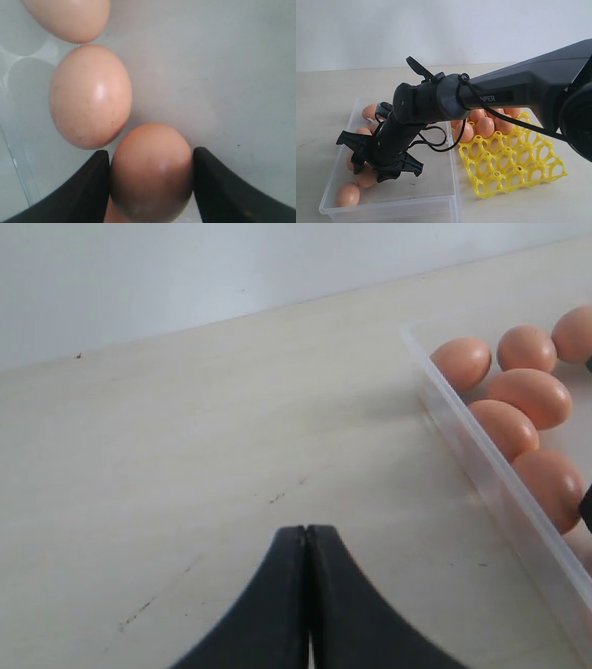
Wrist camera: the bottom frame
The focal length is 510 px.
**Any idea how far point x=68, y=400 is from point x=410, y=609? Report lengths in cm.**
About 42.7cm.

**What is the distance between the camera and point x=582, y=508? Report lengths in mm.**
About 264mm from the camera.

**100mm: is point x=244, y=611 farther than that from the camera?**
No

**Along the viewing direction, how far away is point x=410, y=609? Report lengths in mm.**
280mm, roughly.

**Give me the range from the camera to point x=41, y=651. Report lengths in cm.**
It's about 30.3cm away.

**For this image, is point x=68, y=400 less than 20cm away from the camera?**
No

